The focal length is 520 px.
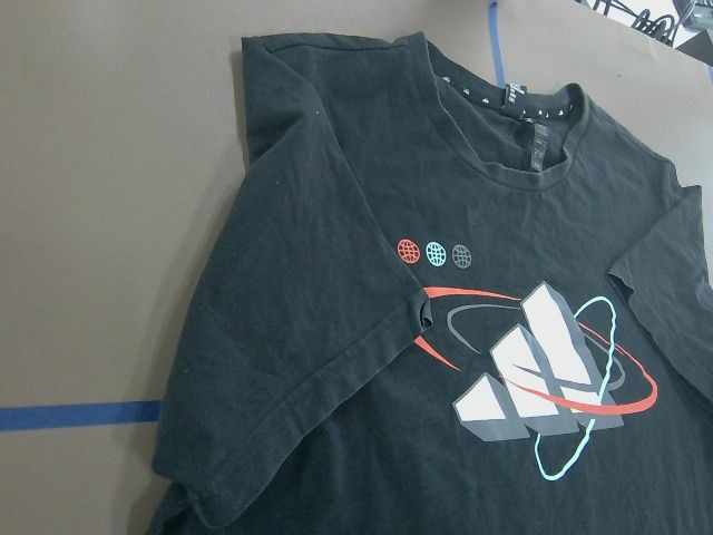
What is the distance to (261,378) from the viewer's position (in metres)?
0.267

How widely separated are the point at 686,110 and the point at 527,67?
0.271m

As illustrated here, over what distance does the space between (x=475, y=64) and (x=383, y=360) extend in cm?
27.9

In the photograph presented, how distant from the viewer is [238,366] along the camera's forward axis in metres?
0.262

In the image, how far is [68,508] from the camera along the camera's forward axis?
8.84 inches

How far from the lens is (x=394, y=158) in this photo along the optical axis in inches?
14.49

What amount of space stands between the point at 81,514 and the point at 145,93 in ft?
0.713

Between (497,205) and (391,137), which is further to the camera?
(497,205)

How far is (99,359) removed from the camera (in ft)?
0.807

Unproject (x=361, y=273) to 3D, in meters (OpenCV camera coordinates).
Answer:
(0.003, 0.002, 0.327)

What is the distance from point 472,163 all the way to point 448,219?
2.19 inches

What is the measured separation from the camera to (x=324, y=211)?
1.061 ft

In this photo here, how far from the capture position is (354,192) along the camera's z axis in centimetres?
34.0

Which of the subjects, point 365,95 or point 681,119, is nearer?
point 365,95

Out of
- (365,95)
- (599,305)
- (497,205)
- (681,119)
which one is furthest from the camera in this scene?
(681,119)

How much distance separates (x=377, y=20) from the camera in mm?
399

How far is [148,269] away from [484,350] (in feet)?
0.739

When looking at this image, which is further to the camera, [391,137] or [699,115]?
[699,115]

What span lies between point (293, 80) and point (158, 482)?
0.239 metres

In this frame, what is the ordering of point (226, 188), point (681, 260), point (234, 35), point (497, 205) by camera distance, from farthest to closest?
point (681, 260)
point (497, 205)
point (234, 35)
point (226, 188)

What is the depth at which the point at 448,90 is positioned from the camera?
0.406 m

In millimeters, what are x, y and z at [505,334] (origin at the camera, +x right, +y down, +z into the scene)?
(107, 47, 376)

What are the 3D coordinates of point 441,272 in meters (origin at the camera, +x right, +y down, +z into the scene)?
(0.059, 0.001, 0.363)
